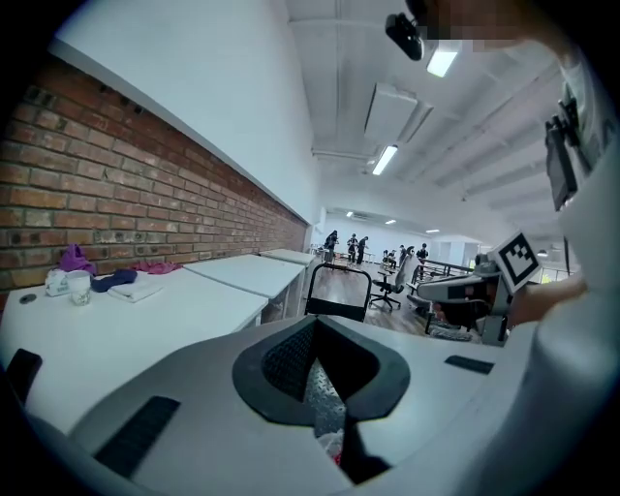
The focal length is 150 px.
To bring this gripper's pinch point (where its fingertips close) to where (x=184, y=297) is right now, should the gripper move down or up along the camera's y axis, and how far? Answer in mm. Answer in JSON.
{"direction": "down", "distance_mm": 122}

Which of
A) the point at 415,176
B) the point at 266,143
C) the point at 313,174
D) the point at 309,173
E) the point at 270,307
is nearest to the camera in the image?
the point at 266,143

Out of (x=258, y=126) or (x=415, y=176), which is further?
(x=415, y=176)

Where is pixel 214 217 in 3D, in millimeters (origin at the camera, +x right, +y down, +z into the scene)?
(-672, -197, 893)

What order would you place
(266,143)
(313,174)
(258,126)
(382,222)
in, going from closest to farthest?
(258,126) < (266,143) < (313,174) < (382,222)

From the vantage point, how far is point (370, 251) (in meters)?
4.853

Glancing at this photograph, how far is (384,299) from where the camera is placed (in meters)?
2.515

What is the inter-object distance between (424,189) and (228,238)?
5126 millimetres

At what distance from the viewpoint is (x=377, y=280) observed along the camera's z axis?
2.475 m

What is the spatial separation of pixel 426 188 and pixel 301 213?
13.001 feet

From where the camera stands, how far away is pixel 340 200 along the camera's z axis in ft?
13.644

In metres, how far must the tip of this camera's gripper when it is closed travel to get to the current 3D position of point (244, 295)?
0.523

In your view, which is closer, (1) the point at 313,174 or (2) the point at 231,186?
(2) the point at 231,186

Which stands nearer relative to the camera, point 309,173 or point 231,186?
point 231,186

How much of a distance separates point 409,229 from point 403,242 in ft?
1.717

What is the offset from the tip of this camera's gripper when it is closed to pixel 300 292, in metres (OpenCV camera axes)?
(-0.138, 0.480, 1.532)

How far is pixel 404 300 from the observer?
280.6 centimetres

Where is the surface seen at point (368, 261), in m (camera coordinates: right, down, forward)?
(1.957, 0.524, 4.862)

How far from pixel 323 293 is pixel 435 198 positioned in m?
4.375

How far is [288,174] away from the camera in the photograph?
1.724 m

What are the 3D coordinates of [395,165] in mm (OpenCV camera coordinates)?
(2199, -2130, 3259)

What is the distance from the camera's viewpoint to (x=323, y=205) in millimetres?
4268

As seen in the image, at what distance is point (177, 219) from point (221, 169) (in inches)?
17.96

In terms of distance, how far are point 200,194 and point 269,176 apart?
2.310 ft

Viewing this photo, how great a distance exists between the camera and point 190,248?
729mm

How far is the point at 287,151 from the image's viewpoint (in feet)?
4.980

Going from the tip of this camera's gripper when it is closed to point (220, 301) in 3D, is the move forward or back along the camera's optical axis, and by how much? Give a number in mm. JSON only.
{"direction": "forward", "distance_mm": 330}
